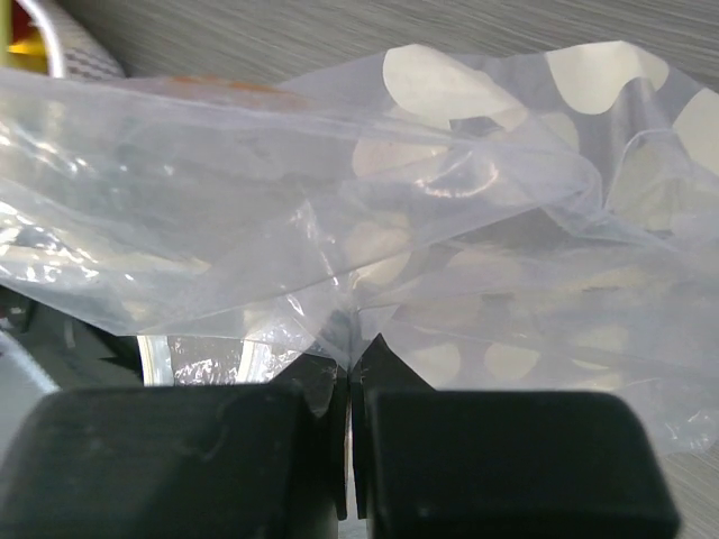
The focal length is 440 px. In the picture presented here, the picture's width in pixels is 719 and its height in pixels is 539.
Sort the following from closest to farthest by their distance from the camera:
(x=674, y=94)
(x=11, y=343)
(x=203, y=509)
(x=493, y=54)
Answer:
(x=203, y=509) → (x=674, y=94) → (x=493, y=54) → (x=11, y=343)

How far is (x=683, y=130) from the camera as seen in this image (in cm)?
25.4

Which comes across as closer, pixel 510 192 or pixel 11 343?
pixel 510 192

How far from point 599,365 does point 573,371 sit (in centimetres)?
1.6

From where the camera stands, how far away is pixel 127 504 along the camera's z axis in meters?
0.030

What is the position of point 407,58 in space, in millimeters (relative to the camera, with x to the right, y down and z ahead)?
(33, -152, 317)

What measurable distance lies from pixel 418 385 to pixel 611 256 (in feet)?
0.799

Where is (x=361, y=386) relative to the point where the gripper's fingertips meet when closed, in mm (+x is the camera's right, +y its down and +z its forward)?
(3, 4, -66)

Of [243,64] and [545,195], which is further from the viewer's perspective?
[243,64]

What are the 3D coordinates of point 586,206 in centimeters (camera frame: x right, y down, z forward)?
(14.2, -4.0, 27.6)

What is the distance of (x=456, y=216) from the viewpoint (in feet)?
0.908

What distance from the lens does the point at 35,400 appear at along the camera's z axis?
581mm

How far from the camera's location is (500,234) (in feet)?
0.938

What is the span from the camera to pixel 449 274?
0.282 m

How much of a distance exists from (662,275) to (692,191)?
0.052m

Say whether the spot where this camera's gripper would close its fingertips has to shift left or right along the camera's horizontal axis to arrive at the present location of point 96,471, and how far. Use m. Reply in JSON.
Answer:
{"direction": "left", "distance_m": 0.016}

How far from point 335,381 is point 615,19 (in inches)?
11.56

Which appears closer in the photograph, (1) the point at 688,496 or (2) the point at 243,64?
(1) the point at 688,496

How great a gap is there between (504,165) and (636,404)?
0.172 meters

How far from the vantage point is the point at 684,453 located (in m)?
0.268

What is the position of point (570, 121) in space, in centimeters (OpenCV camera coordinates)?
(13.4, -9.4, 27.9)

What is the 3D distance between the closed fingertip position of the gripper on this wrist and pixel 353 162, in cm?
16.3

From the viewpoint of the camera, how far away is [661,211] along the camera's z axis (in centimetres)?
26.3

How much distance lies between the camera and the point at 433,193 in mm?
277

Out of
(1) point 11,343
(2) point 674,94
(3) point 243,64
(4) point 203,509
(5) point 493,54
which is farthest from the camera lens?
(1) point 11,343

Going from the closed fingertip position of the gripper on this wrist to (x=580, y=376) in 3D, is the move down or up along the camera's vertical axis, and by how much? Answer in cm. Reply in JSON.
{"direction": "down", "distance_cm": 5.2}

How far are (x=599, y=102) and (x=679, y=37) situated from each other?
5.0 cm
